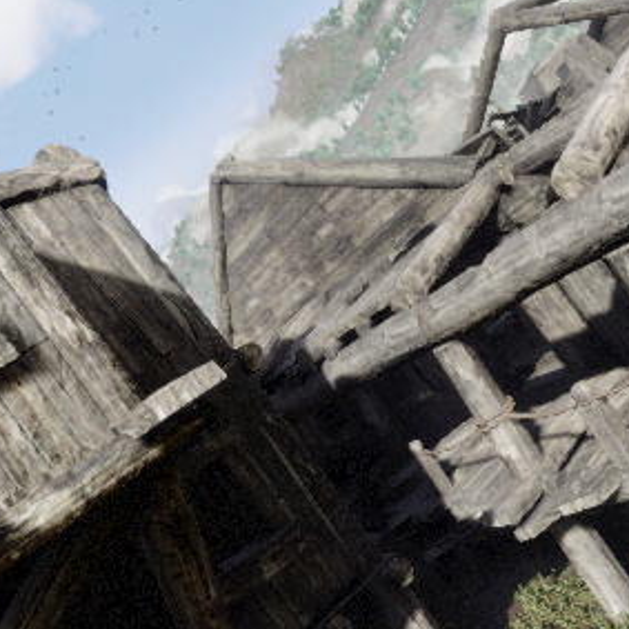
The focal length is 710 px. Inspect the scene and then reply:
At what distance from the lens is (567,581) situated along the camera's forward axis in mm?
10512

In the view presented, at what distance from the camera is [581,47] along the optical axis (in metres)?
14.7

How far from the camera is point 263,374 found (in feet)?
39.3

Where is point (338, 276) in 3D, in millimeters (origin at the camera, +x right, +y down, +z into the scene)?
(345, -566, 12821)

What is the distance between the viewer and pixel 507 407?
8.40 metres

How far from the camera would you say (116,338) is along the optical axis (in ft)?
22.9

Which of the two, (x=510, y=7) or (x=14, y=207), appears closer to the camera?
(x=14, y=207)

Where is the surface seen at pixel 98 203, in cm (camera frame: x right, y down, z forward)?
(-229, -113, 755)

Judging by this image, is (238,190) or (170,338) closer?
(170,338)

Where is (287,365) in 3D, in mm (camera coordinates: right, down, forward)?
(-463, 848, 11311)

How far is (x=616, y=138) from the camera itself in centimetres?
713

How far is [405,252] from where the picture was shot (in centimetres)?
1097

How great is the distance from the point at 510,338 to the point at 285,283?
1036 centimetres

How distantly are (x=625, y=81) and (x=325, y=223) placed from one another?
18.0 ft

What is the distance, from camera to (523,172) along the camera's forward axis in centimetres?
979

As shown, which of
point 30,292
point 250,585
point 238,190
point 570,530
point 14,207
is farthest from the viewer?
point 238,190

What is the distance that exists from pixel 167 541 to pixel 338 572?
3.25 meters

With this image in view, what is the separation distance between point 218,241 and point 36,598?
1091cm

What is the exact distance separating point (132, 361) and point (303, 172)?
601 cm

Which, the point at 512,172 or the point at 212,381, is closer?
the point at 212,381

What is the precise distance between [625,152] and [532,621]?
656cm

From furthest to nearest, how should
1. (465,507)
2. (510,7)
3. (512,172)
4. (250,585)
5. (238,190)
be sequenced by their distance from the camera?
(510,7) > (238,190) > (512,172) > (465,507) > (250,585)

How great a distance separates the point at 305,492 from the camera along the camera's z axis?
756 centimetres
